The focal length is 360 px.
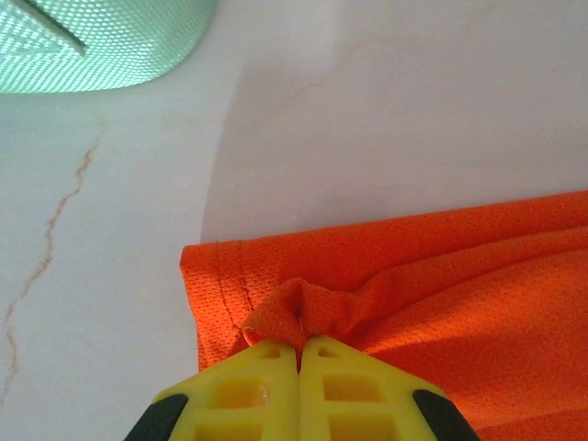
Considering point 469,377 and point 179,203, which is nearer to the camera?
point 469,377

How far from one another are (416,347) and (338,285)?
2.8 centimetres

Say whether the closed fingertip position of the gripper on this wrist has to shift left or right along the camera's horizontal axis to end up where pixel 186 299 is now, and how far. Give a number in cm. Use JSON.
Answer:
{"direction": "left", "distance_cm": 3.7}

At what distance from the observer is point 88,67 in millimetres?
103

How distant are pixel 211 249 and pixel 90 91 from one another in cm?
7.2

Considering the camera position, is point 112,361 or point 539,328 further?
point 112,361

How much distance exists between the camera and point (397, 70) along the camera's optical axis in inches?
4.43

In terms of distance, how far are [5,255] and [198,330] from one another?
7.8cm

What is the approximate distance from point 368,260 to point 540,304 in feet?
0.154

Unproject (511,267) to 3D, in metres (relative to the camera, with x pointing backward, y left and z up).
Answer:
(-0.099, -0.060, -0.013)

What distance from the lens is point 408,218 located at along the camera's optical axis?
0.353 feet

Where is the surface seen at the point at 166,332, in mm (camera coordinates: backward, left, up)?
(-119, 42, -37)

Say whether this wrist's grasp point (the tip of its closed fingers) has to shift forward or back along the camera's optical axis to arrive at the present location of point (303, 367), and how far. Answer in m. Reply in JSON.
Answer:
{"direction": "back", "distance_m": 0.021}

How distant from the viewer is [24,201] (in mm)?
126

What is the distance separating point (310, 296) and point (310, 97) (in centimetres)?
6.2

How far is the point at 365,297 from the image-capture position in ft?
0.333

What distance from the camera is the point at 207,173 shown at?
119 millimetres

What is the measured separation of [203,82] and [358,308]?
8.7 centimetres

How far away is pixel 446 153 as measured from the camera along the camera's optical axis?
4.33 inches

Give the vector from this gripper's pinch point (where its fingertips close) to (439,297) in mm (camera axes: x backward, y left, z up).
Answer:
(-7, -39, 13)

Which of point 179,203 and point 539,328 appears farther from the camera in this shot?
point 179,203

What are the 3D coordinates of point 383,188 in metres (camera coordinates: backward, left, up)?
(-0.112, -0.028, 0.010)

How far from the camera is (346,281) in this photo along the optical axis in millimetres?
105

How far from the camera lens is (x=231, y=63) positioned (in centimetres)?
11.9

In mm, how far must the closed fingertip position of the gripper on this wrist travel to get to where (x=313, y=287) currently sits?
18
